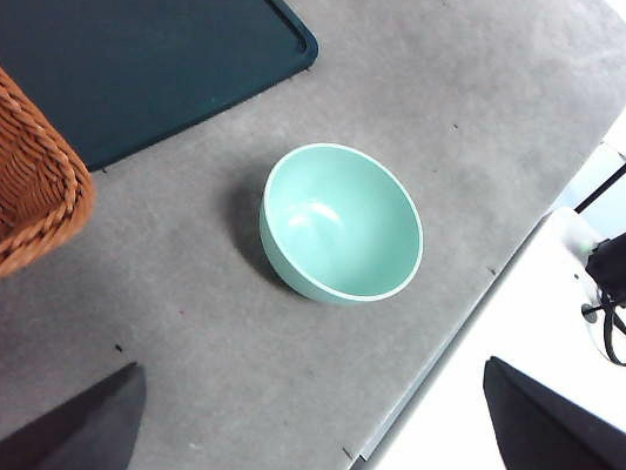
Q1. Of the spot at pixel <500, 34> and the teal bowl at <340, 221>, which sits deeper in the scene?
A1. spot at pixel <500, 34>

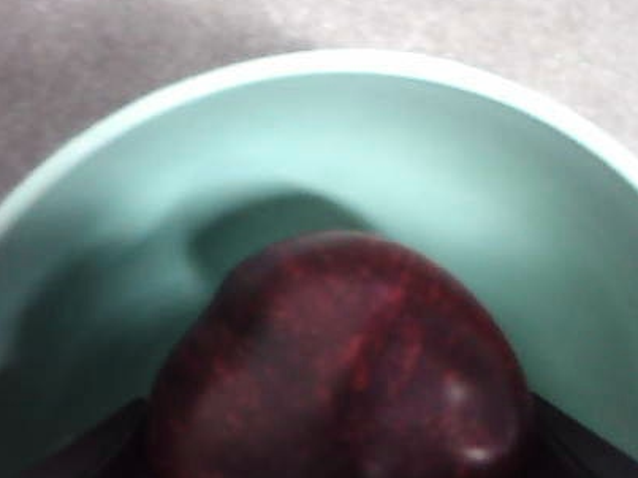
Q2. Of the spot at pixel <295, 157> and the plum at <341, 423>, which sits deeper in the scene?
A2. spot at pixel <295, 157>

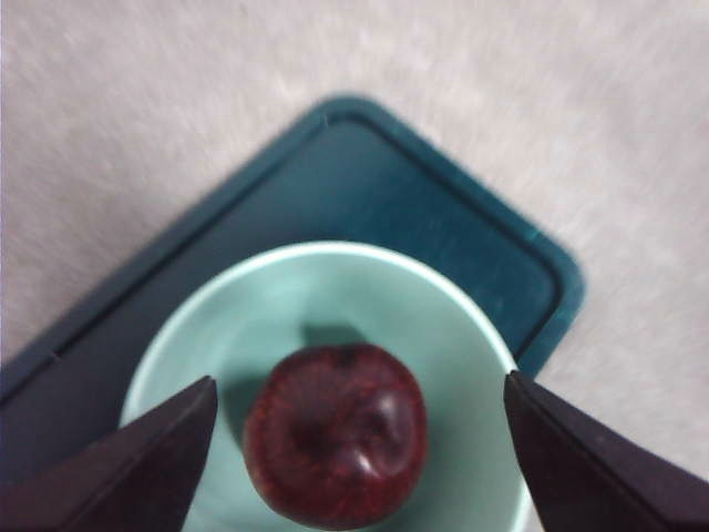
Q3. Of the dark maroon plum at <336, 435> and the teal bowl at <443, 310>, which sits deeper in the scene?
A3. teal bowl

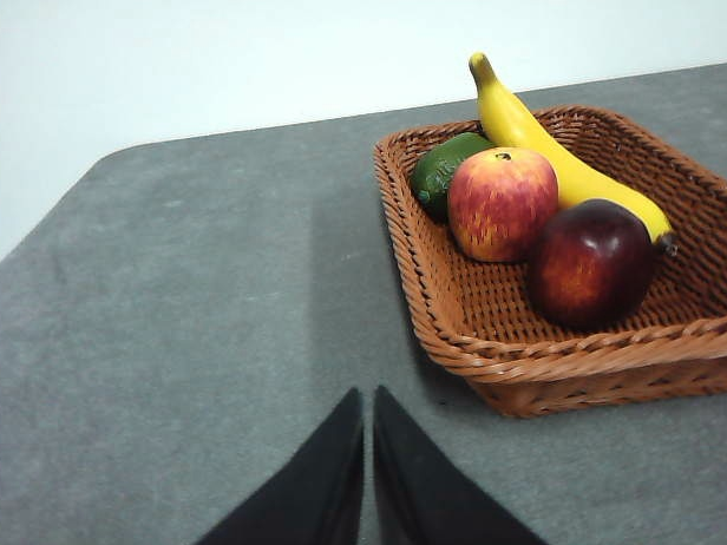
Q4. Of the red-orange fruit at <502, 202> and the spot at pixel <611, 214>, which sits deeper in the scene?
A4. red-orange fruit at <502, 202>

